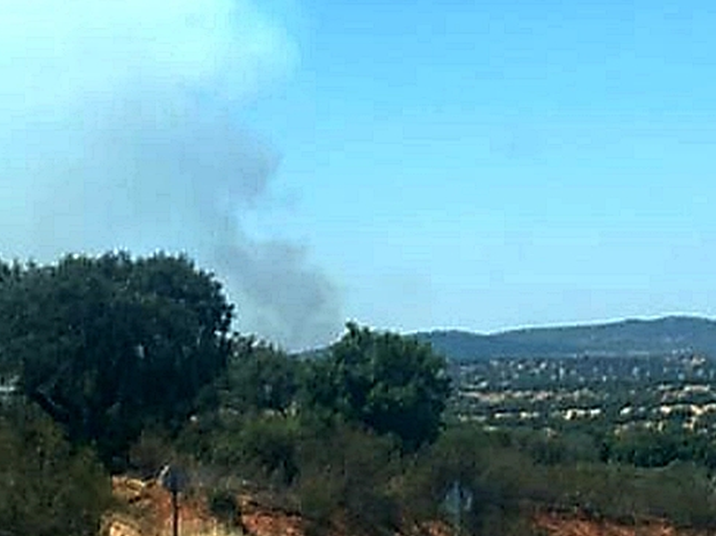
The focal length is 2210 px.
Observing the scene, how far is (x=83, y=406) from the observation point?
7733cm

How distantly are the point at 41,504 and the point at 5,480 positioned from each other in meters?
1.10

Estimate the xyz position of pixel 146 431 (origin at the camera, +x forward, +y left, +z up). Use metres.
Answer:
(78.19, 7.50, -5.79)

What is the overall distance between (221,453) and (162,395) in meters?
3.15

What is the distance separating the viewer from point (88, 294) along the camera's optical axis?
7796 cm

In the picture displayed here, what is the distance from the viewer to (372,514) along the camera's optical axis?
79.7m

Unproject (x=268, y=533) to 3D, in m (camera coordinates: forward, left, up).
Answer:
(74.27, 3.01, -8.95)

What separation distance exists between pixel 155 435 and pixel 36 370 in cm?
486

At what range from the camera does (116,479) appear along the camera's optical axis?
7239 cm

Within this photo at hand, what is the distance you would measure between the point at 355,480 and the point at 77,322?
37.6ft

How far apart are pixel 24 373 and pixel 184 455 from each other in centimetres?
636

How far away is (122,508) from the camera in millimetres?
45918

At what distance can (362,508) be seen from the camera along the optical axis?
79337 mm

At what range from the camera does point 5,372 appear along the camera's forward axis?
7806 cm

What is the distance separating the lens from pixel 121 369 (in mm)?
78232

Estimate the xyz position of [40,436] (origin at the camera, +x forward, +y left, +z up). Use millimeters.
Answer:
(39266, 5667, -3020)

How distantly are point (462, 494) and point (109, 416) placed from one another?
46.8 feet

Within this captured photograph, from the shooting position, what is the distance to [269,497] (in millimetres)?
76784
